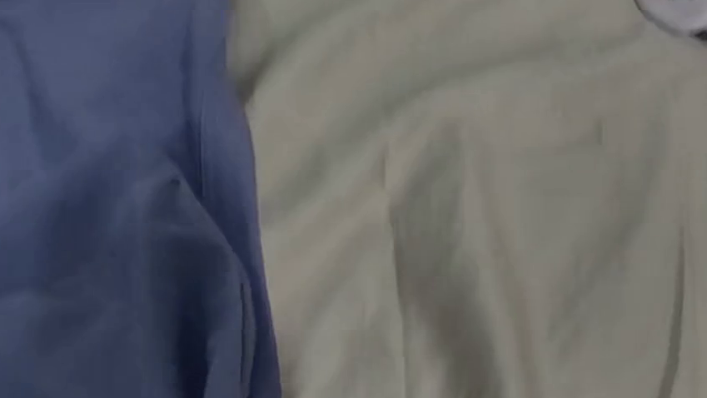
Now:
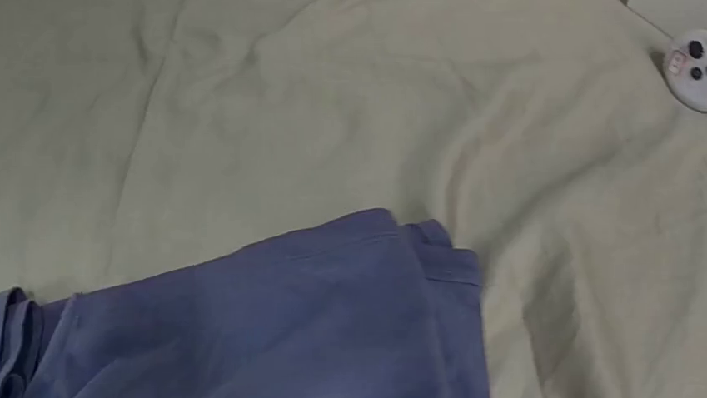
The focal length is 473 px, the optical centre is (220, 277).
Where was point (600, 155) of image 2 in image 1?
[531, 49]
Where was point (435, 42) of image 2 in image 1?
out of view
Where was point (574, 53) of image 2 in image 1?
out of view
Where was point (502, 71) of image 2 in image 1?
out of view
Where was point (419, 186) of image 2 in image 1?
[287, 62]
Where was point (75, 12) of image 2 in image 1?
out of view
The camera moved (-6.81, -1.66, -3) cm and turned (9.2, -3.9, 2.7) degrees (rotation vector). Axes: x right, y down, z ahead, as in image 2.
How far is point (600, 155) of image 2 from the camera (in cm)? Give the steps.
In image 1: (531, 49)
Lens distortion: too large to triangulate
Depth ≈ 22.1 cm
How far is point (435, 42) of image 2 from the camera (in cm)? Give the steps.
In image 1: out of view, so can't triangulate
Depth ≈ 30.4 cm
